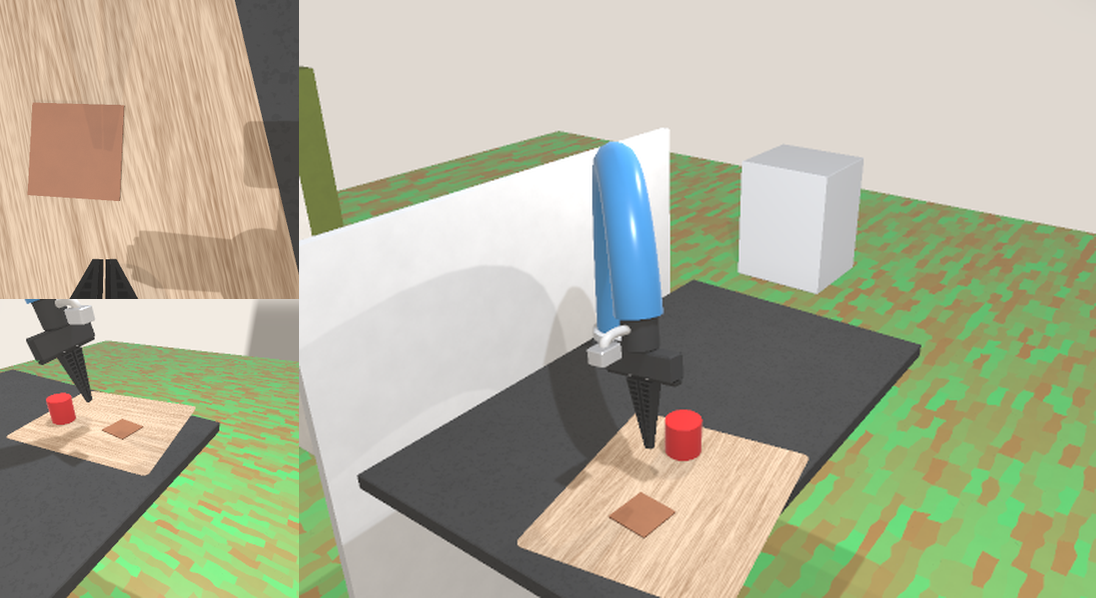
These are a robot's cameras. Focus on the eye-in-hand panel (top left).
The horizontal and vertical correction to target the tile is 0.8 inches left and 2.1 inches up.
